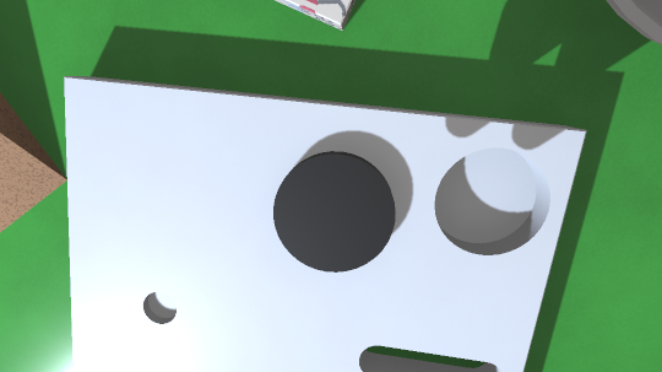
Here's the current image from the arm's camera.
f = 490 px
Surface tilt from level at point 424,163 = 0°
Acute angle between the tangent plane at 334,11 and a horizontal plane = 1°
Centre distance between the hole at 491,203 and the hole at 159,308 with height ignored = 12.3 centimeters
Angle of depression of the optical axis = 78°
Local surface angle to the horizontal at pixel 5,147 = 33°
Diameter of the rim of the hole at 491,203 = 3.6 centimeters
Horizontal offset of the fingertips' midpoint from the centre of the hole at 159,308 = 5.8 centimeters
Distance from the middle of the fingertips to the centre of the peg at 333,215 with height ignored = 3.1 centimeters
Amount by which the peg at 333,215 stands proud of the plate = 0.7 centimeters
